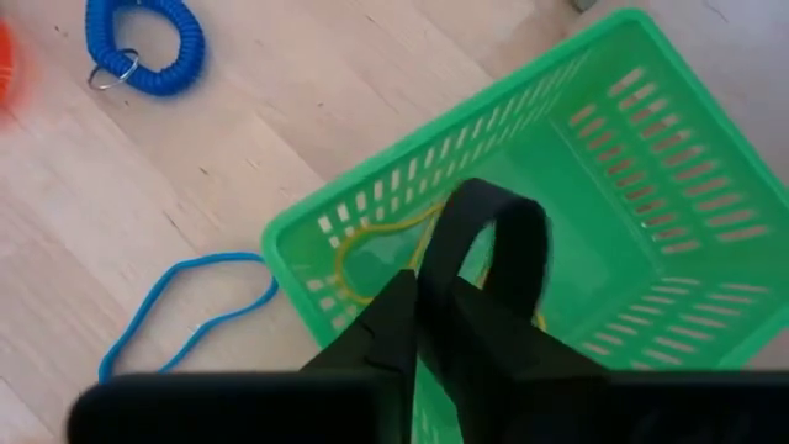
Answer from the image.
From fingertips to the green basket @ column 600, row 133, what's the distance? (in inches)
4.7

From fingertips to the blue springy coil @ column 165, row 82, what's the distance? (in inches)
5.8

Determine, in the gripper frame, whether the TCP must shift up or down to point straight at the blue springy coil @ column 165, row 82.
up

